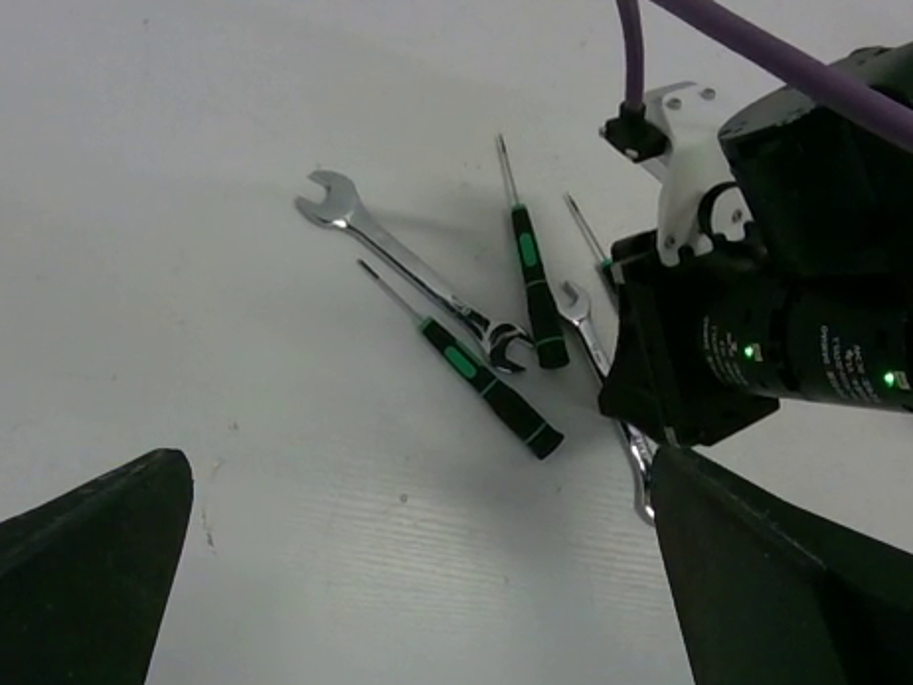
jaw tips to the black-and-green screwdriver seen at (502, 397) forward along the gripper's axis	168 millimeters
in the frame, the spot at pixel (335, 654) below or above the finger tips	below
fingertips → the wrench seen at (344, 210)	295 millimeters
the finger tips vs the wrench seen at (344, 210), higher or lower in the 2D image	lower
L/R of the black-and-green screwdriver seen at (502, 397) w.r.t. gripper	right
